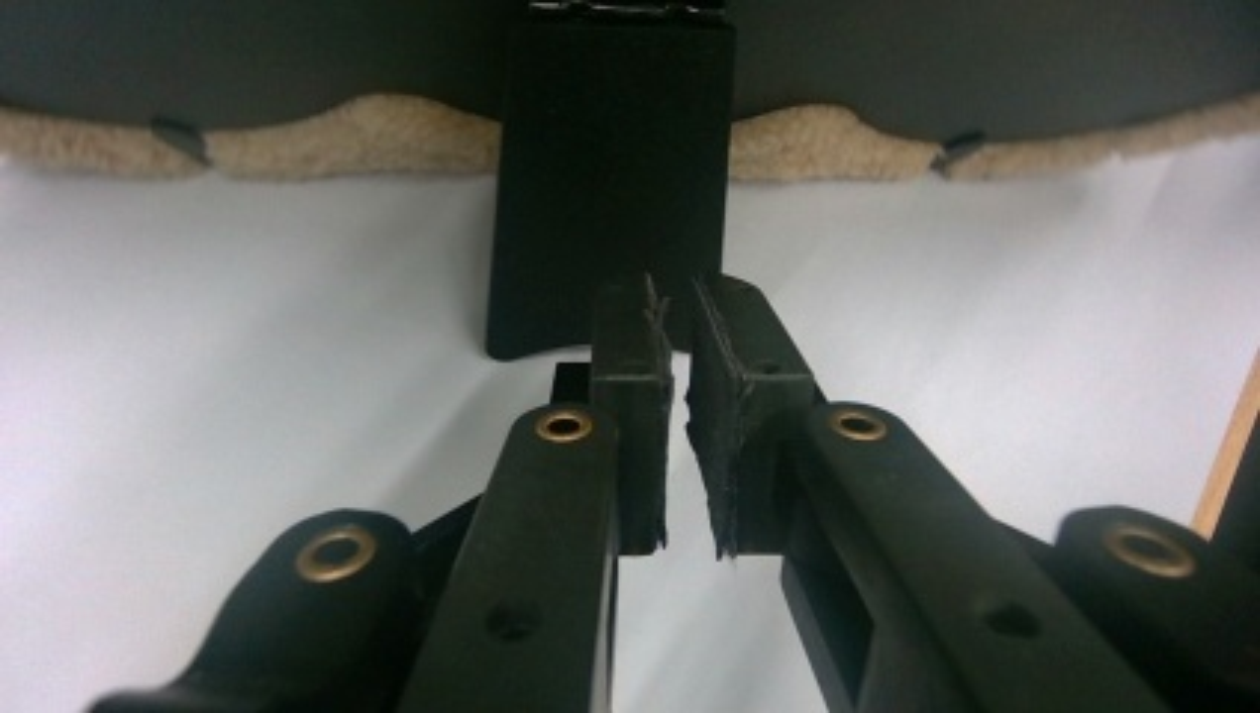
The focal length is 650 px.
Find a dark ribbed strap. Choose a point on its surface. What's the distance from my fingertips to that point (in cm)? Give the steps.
Where the fingertips would meet: pixel (658, 328), depth ≈ 10.8 cm
Dark ribbed strap: pixel (616, 179), depth ≈ 14.8 cm
Ahead = object depth - fingertip depth = 14.8 - 10.8 = 4.0 cm
Right of the fingertips ≈ -0.8 cm
Down from the fingertips ≈ -3.6 cm
Total distance = √(ahead² + right² + down²) = √(4.0² + (-0.8)² + (-3.6)²) = 5.4 cm
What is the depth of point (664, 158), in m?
0.148
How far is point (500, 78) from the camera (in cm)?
15.7
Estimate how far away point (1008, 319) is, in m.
0.174
